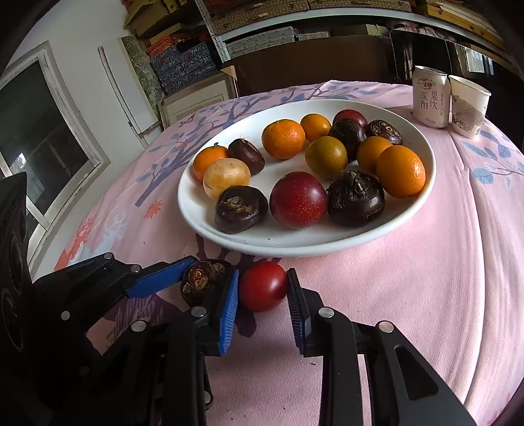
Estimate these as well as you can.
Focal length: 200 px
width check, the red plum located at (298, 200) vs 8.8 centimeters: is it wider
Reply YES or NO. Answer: NO
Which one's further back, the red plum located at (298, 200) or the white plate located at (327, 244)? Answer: The red plum
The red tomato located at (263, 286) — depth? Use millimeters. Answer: 108 millimeters
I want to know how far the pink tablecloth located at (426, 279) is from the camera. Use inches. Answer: 3.8 inches
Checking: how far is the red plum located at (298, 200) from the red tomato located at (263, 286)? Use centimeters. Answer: 5.6 centimeters
